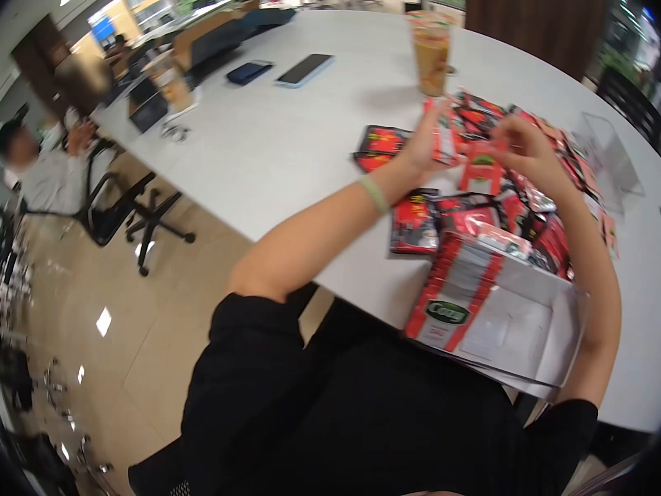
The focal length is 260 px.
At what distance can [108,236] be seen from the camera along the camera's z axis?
815 mm

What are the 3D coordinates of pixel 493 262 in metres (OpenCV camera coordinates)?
(0.157, 0.016, 0.208)

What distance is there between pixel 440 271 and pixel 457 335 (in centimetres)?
7.7

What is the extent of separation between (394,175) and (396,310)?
0.155 metres

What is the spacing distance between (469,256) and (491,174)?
0.134 m

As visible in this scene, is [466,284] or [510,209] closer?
[466,284]

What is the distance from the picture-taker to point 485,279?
21.0 centimetres

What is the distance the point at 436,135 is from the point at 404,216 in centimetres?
11.4

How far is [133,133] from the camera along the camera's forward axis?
1.639ft

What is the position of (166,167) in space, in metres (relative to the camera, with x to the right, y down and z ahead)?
(-0.350, -0.167, 0.442)

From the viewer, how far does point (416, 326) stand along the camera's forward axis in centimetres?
24.7

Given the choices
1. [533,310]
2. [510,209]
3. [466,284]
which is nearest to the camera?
[466,284]

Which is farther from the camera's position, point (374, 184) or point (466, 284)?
point (374, 184)

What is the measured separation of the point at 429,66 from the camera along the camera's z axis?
33.5 centimetres

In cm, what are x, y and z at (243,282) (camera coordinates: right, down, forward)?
(-9.1, 3.7, 25.7)

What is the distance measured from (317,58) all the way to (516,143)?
499mm

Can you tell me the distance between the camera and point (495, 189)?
259mm

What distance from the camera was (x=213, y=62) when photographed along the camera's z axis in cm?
65.1

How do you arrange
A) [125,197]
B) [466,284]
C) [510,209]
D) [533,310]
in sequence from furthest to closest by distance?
[125,197] > [510,209] > [533,310] > [466,284]

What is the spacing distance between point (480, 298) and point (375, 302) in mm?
118

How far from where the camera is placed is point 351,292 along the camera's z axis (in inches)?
11.50

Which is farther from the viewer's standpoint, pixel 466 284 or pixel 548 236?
pixel 548 236

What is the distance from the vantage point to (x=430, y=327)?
0.242 metres
